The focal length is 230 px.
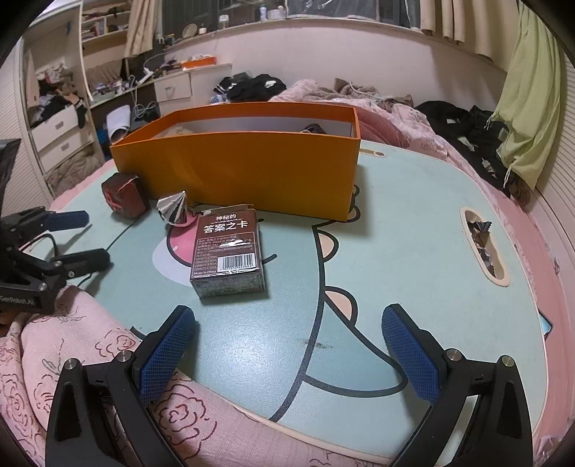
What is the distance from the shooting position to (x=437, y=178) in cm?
23.7

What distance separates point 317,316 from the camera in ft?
0.378

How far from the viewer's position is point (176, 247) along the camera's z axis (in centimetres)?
15.5

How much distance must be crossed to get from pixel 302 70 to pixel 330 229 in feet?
4.500

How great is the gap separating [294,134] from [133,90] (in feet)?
6.478

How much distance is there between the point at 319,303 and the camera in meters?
0.121

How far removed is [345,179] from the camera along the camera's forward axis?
14.7cm

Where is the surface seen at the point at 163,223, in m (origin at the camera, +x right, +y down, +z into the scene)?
(-0.109, -0.010, 0.177)

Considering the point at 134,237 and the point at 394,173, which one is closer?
the point at 134,237

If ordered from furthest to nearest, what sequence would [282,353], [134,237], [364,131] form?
[364,131] > [134,237] > [282,353]

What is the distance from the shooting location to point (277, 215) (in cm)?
18.0

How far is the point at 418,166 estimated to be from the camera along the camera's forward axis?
10.17 inches

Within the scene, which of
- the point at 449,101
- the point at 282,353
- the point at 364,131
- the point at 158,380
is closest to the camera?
the point at 158,380

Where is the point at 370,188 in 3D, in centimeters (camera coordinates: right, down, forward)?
(8.3, -4.6, 21.2)

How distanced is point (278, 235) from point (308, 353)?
87mm

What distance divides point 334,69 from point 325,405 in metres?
1.434

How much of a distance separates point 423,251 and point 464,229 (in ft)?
0.228

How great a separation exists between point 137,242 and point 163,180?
6.2 cm

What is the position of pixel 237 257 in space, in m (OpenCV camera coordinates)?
(-0.028, 0.013, 0.121)

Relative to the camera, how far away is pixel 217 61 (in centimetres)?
123.9

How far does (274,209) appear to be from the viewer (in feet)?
0.589

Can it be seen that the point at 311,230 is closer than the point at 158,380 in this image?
No

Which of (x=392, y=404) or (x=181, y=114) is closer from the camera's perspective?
(x=392, y=404)
